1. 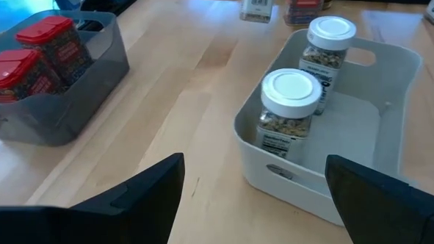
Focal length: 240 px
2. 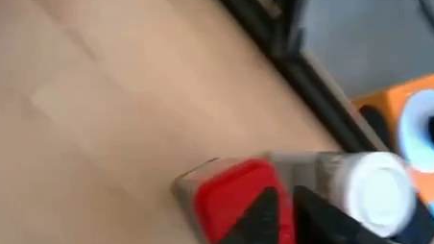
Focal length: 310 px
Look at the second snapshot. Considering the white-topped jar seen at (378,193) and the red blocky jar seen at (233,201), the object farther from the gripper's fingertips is the white-topped jar.
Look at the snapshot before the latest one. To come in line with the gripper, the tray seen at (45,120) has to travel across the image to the right.
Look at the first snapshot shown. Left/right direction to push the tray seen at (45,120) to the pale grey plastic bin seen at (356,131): right.
